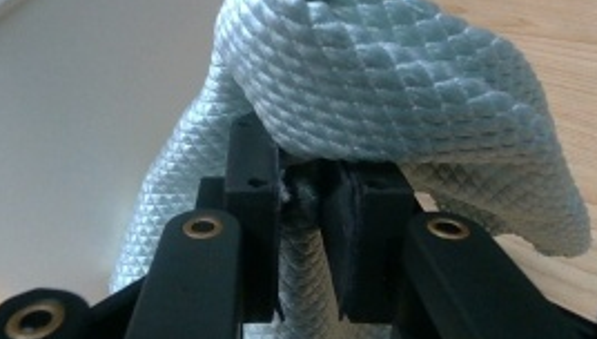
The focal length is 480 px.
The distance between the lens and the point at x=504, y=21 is 28.8 centimeters.
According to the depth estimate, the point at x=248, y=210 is 7.8 centimeters from the camera.
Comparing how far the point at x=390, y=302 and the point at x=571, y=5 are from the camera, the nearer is the point at x=390, y=302.
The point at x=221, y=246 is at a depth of 6.9 centimeters.
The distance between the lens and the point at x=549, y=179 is 10.3 centimeters.
